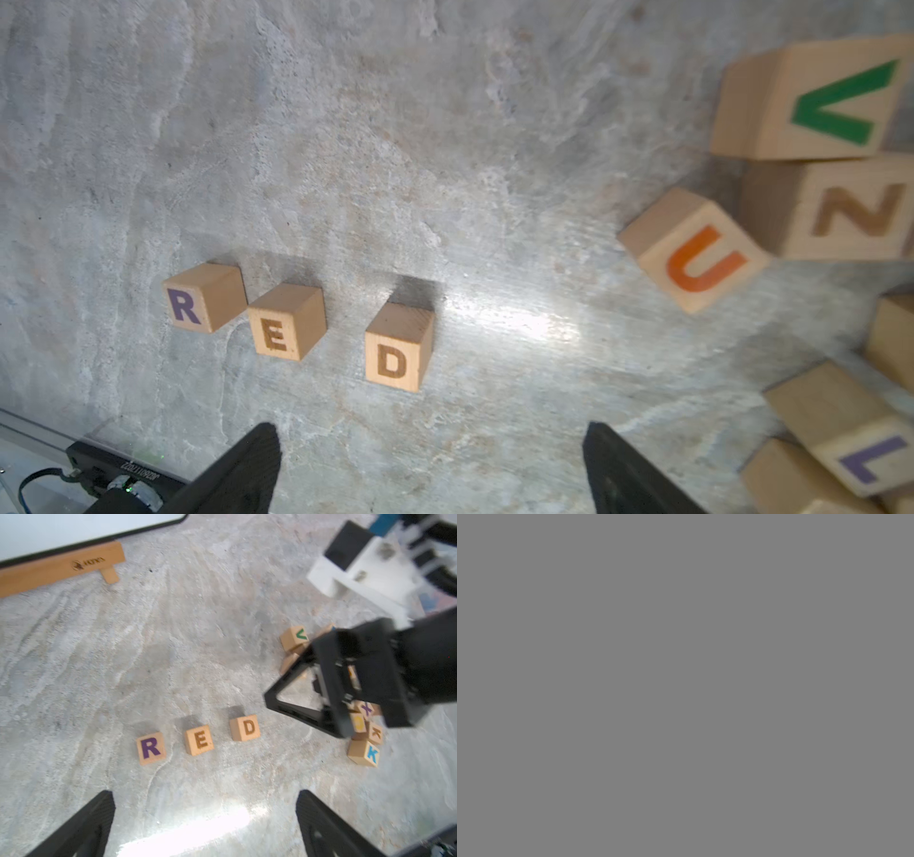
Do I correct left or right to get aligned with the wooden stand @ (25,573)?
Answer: It's left for the wooden stand @ (25,573).
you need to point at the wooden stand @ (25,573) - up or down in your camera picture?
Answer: Needs to go up.
